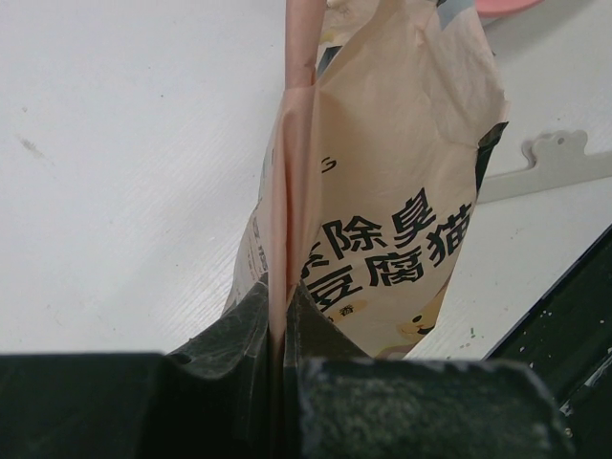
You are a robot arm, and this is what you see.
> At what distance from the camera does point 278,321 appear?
Maybe 10.7 cm.
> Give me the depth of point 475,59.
17.0 cm, roughly.
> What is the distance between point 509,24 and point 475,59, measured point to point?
25.9 cm
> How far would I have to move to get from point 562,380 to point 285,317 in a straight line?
It comes to 33.5 cm.
